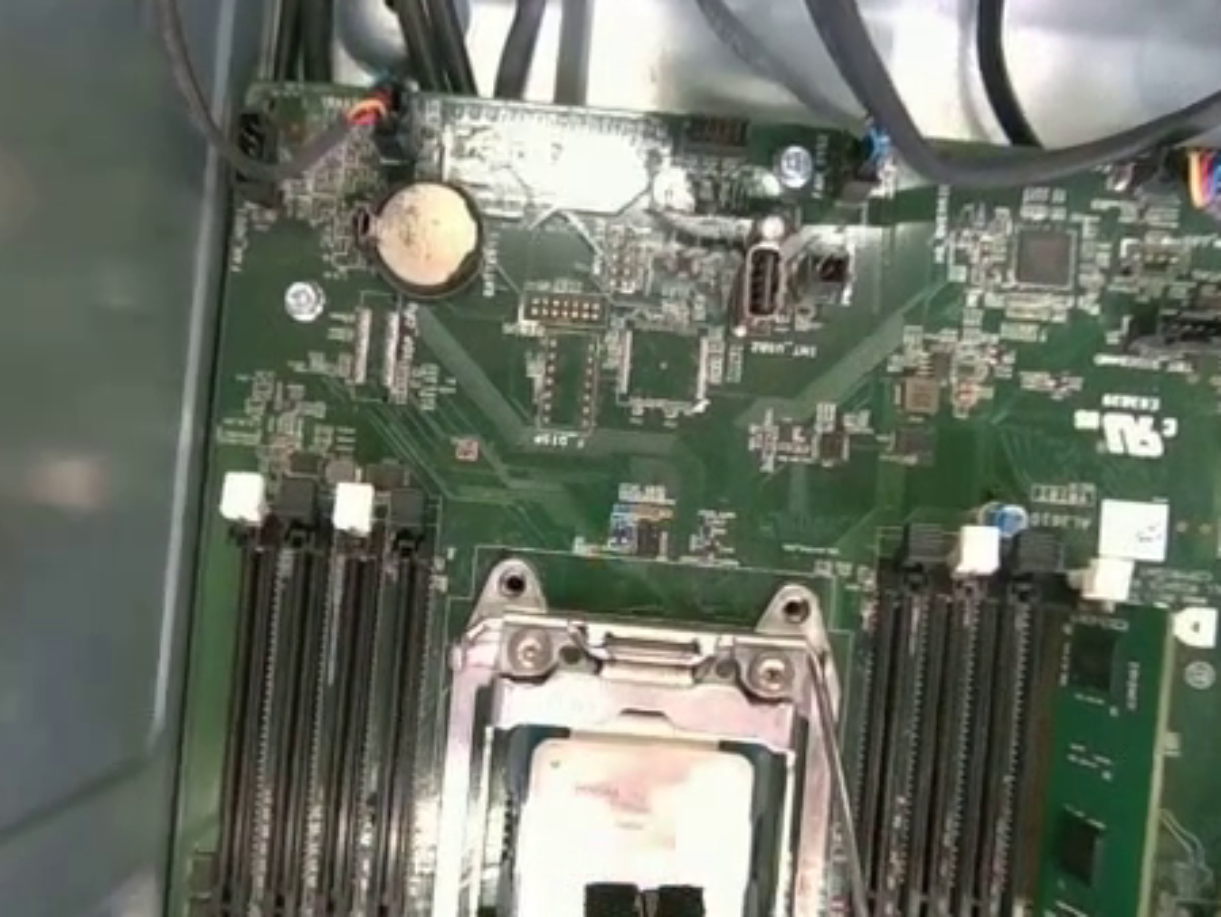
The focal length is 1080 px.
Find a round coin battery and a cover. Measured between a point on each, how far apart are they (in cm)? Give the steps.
Round coin battery: at (430, 234), depth: about 20.7 cm
Cover: at (644, 647), depth: about 20.6 cm
Difference across the image: about 8.9 cm
Depth difference = 20.7 - 20.6 = 0.1 cm
Total distance = sqrt(difference across the image^2 + depth difference^2) = sqrt(8.9^2 + 0.1^2) = 8.9 cm
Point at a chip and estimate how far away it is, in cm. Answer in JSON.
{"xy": [630, 815], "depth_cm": 20.4}
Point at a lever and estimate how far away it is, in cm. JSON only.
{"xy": [839, 790], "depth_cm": 21.0}
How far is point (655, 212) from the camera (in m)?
0.214
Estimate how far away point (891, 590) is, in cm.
21.0
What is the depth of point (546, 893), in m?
0.204
